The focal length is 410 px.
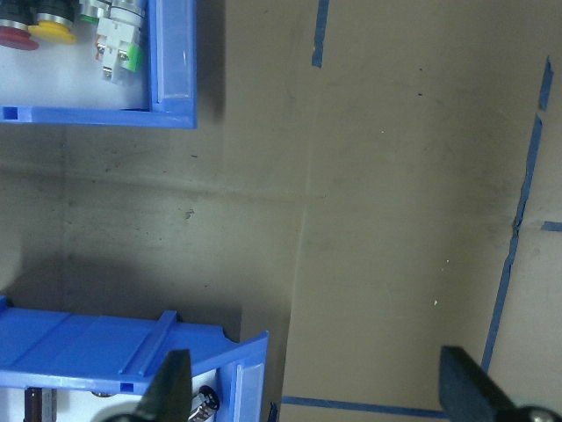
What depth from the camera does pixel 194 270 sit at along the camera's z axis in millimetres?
449

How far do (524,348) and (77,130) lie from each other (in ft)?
1.819

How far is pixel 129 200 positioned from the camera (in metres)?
0.433

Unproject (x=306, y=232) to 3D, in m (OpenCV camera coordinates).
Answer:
(0.024, 0.024, 0.443)

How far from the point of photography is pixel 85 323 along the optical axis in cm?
43.3

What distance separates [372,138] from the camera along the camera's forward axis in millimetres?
426

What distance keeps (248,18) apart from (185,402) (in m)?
0.367

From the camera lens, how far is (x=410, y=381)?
0.479 m

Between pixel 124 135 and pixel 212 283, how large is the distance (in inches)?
7.20

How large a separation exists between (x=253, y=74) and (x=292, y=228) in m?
0.165

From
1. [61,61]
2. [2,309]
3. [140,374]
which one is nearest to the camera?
[140,374]

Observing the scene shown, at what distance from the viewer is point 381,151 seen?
42.8cm

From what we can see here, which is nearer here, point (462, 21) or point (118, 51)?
point (118, 51)

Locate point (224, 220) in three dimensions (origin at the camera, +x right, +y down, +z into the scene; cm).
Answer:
(-6.5, 1.1, 43.9)

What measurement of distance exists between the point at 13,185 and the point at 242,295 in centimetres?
27.0

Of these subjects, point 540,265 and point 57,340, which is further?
point 540,265

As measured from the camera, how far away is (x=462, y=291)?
0.459 metres

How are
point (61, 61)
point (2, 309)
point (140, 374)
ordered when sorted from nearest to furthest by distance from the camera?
1. point (140, 374)
2. point (61, 61)
3. point (2, 309)

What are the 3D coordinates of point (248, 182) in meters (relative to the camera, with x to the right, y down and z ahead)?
(-0.038, -0.030, 0.432)

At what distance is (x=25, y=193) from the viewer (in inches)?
16.94

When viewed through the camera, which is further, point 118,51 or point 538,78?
point 538,78

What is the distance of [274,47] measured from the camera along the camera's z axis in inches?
16.04

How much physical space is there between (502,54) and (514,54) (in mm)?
12
